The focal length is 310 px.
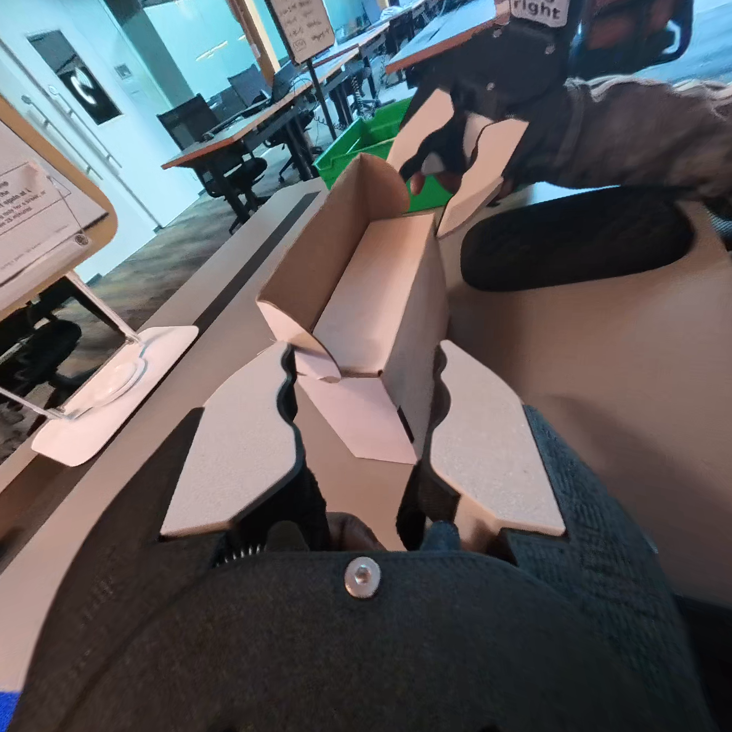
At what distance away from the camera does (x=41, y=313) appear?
123.9 cm

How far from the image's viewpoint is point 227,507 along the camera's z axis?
0.209 ft

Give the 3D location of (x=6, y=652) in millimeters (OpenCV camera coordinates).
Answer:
(-274, 218, 234)

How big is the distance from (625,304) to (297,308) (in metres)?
0.26

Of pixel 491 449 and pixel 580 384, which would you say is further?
pixel 580 384

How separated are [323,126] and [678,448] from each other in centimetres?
471.0

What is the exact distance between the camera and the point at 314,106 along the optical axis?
9.175 feet

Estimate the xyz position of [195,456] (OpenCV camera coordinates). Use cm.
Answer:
(-4.1, 2.2, 7.4)

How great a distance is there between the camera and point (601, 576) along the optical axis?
53mm

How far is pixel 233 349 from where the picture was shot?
15.76 inches

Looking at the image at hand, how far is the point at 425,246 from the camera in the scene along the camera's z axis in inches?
8.04

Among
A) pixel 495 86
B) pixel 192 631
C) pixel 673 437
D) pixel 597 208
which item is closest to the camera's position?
pixel 192 631

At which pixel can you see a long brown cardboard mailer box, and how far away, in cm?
(380, 301), 17.9 cm

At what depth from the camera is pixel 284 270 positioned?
150 mm

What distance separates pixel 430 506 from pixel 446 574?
25mm

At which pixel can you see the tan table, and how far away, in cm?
(586, 396), 20.8 cm

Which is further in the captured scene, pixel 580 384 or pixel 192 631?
pixel 580 384

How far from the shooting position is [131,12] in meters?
3.75

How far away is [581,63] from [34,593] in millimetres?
2344

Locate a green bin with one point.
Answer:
[368, 142]
